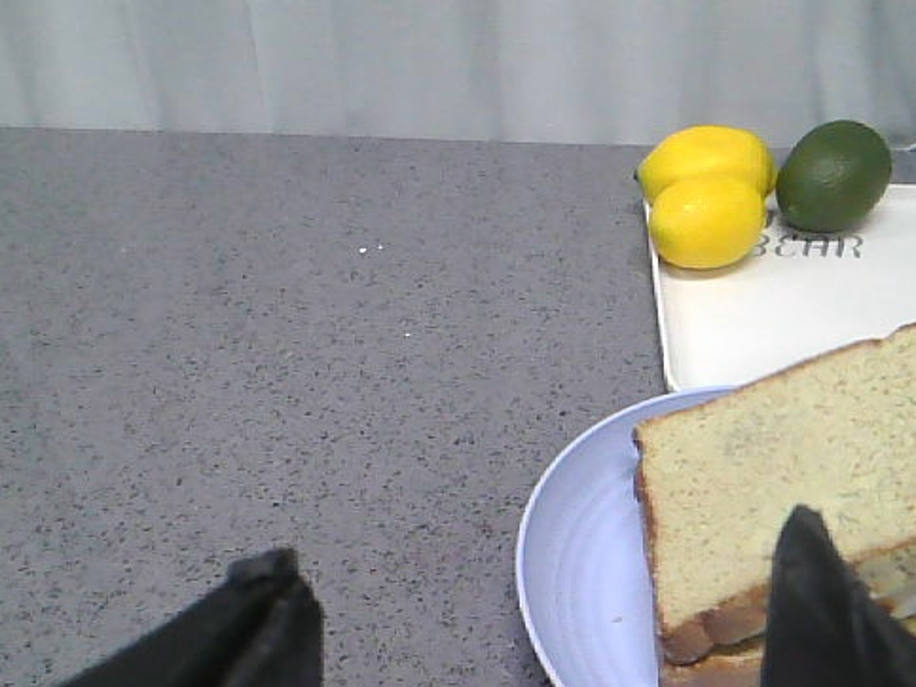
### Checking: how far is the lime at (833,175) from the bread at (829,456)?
Just about 12.1 inches.

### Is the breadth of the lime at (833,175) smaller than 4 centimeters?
Nope

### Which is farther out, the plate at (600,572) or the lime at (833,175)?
That would be the lime.

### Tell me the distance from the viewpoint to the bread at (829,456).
13.4 inches from the camera.

